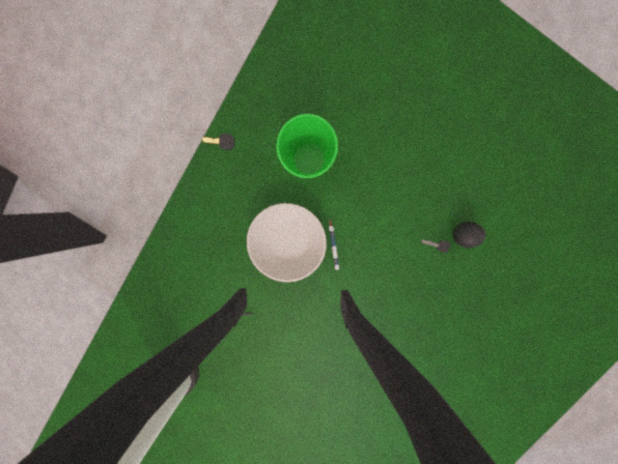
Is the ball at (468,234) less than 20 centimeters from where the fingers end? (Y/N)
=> N
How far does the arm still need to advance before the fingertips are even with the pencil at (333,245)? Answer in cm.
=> approximately 26.2 centimeters
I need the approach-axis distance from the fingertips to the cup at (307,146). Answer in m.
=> approximately 0.268 meters
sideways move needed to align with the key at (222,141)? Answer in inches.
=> left by 5.9 inches
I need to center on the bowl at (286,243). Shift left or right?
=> left
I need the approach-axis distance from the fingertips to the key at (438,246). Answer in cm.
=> approximately 26.2 centimeters
